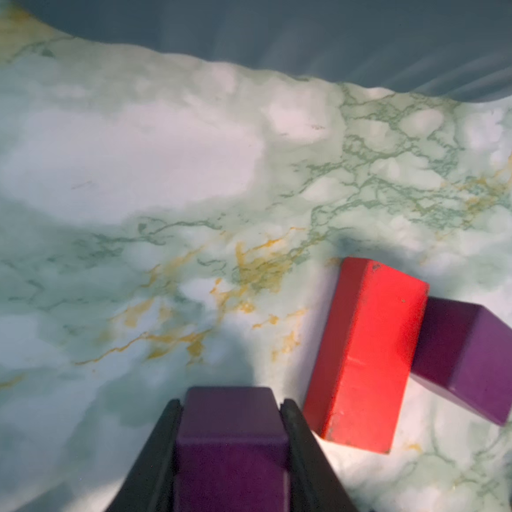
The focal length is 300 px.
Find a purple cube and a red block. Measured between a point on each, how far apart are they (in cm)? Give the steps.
Purple cube: pixel (471, 355), depth ≈ 10.0 cm
Red block: pixel (362, 367), depth ≈ 10.5 cm
Offset in the image plane ≈ 3.5 cm
Depth offset = 10.5 - 10.0 = 0.5 cm
Distance = sqrt(offset in the image plane^2 + depth offset^2) = sqrt(3.5^2 + 0.5^2) = 3.5 cm
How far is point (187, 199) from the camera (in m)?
0.105
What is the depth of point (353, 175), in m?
0.123
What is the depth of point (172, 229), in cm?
10.4
